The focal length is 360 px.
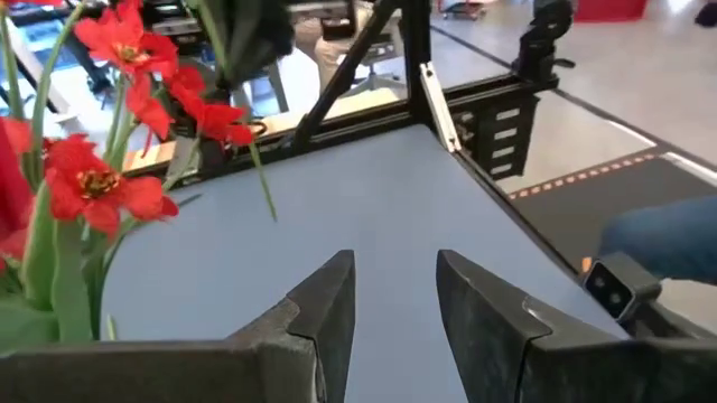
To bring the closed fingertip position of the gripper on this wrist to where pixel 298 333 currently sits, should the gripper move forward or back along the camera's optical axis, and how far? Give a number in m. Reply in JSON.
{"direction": "back", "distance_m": 0.049}

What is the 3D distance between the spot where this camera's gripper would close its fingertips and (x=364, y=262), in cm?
32.2

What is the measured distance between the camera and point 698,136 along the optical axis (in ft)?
6.195

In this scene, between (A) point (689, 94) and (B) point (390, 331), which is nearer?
(B) point (390, 331)

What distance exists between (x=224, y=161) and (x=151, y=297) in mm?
259

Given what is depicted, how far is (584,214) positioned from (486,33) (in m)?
2.550

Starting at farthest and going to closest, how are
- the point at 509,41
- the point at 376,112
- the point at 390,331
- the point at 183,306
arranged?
the point at 509,41 → the point at 376,112 → the point at 183,306 → the point at 390,331

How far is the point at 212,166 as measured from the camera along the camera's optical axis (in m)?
0.608

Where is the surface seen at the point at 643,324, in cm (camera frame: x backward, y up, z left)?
(-30.5, -10.1, -24.0)

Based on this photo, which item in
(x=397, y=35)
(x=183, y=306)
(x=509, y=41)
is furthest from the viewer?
(x=509, y=41)

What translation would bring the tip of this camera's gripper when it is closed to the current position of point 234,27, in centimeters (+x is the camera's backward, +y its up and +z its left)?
(-16.6, 15.5, 10.7)

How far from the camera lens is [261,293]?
16.23 inches

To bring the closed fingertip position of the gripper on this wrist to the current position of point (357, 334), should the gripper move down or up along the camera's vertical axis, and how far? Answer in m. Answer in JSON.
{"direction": "down", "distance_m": 0.109}

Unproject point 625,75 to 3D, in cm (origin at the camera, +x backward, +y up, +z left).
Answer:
(-251.5, 90.9, -184.9)

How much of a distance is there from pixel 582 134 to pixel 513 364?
93.49 inches

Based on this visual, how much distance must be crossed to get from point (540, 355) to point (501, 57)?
10.943ft

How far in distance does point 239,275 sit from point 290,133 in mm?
293

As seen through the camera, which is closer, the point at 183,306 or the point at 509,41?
the point at 183,306

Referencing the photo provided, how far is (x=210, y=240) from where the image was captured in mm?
494

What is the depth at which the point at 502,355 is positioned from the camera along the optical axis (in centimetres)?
6.6

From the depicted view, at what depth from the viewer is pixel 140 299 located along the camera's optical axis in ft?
1.402

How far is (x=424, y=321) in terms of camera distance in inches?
14.20

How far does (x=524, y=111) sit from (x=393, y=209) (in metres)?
0.392

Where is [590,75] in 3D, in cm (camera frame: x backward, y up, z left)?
(-258.6, 93.4, -164.9)

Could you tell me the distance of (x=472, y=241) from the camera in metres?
0.432

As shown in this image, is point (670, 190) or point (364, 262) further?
point (670, 190)

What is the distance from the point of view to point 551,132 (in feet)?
6.925
